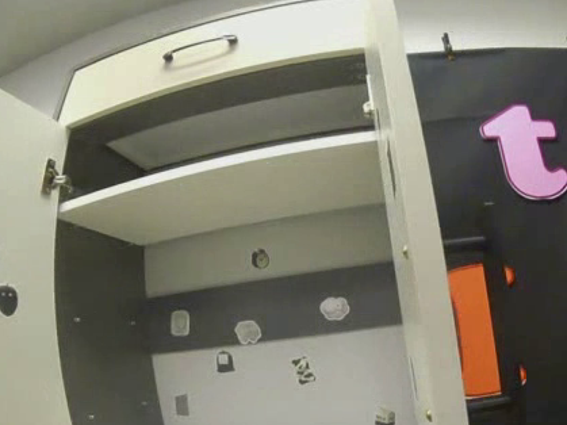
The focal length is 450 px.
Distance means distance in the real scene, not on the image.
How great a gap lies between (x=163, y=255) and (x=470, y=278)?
0.665m

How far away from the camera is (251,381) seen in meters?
0.767

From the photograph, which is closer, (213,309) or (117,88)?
(117,88)

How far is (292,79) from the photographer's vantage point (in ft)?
2.089

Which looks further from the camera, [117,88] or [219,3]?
[219,3]

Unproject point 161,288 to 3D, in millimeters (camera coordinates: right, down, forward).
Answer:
(-257, 164, 867)

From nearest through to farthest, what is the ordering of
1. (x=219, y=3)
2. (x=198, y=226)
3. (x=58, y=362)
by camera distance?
(x=58, y=362) → (x=198, y=226) → (x=219, y=3)

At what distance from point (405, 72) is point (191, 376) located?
762mm

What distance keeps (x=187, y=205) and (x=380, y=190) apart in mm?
311

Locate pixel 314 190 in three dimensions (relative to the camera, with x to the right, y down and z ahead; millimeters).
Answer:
(47, -40, 683)

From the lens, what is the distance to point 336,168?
0.591 m

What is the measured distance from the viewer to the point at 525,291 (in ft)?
2.735

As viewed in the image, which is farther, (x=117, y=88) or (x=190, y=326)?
(x=190, y=326)

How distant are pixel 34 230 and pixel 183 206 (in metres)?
0.241

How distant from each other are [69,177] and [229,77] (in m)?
0.302

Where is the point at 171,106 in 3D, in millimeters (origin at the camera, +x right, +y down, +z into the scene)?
(-188, -201, 678)

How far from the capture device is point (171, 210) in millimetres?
694

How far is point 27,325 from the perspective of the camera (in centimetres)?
50.8

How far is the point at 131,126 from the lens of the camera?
72.0 cm

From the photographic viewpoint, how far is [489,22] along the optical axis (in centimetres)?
125.9

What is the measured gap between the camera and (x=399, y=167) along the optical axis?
8.56 inches

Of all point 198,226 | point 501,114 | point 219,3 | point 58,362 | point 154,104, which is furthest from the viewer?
point 219,3

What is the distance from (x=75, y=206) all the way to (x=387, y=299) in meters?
0.563
